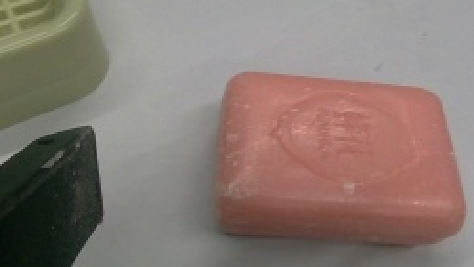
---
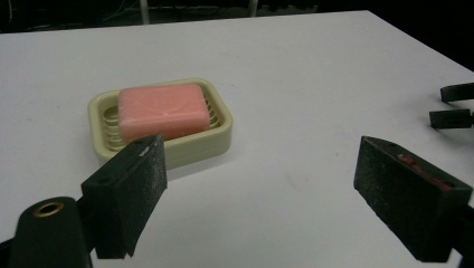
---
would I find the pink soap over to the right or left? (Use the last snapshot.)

left

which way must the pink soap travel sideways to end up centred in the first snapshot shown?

left

